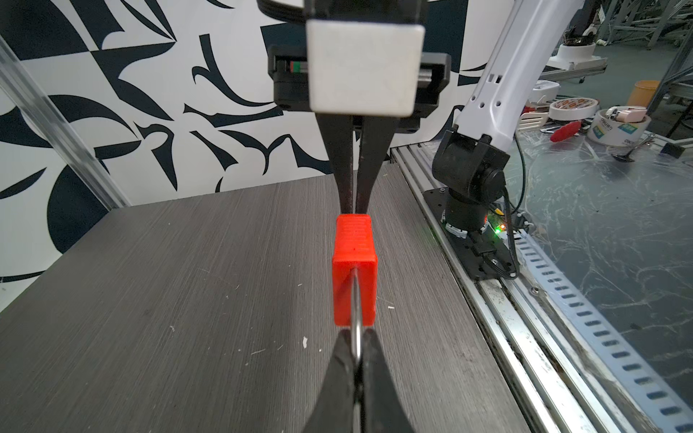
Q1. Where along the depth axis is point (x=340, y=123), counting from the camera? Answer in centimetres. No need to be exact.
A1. The z-distance from the camera to point (x=340, y=123) is 13 centimetres.

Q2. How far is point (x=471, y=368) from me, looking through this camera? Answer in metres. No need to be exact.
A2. Point (x=471, y=368) sits 0.26 metres from the camera.

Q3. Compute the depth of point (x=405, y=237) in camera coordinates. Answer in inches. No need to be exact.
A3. From the viewpoint of this photo, point (x=405, y=237) is 16 inches away.

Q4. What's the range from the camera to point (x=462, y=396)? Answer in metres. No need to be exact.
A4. Relative to the camera, point (x=462, y=396) sits at a depth of 0.24 metres.

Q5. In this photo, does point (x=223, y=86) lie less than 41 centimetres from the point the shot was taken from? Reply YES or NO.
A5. NO

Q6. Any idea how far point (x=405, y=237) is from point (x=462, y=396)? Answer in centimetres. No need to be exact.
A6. The actual distance between point (x=405, y=237) and point (x=462, y=396) is close to 21 centimetres.

